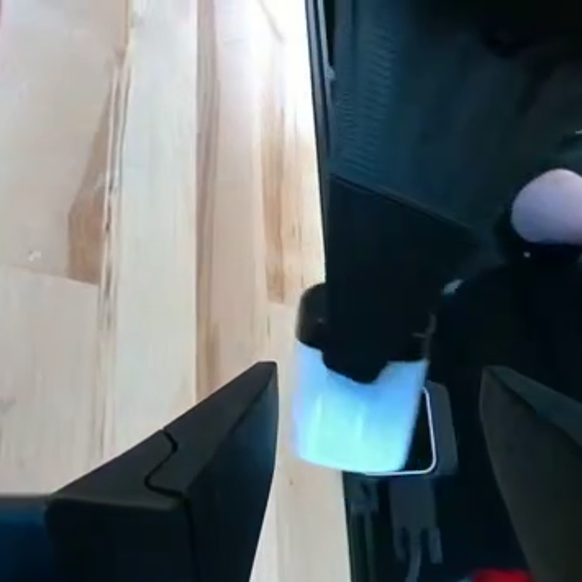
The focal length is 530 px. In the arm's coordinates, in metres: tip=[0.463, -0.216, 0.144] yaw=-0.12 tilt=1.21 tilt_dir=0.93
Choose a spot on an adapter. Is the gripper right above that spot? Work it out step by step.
Adapter: at (359, 417)
Going straight down, the gripper lands at: (343, 402)
Gap right in the image ≈ 0.002 m
Gap up in the image ≈ -0.004 m
Image right, in the arm's axes = (cos(yaw), sin(yaw)) = (cos(-0.12), sin(-0.12)) = (0.993, -0.120)
Image up, in the arm's axes = (-sin(yaw), cos(yaw)) = (0.120, 0.993)
Move = gap right · image right + gap up · image up = 0.002 · (0.993, -0.120) + (-0.004) · (0.120, 0.993) = (0.002, -0.004) m
Goal = tip + move = (0.463, -0.216) + (0.002, -0.004) = (0.465, -0.220) m
Distance to move = √(0.002² + (-0.004)²) = 0.004 m
Lined up (within 0.02 m)? 0.004 < 0.02, so yes
